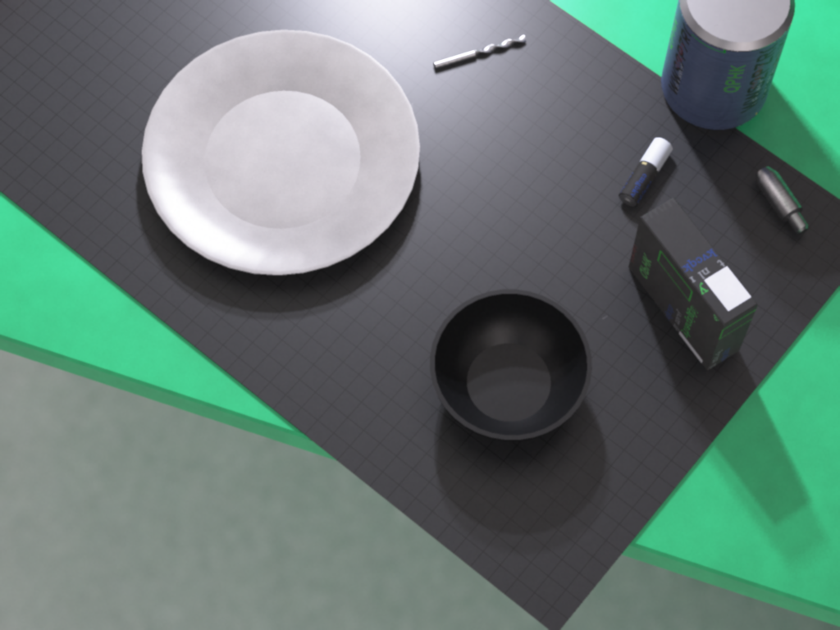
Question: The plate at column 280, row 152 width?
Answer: 18.6 cm

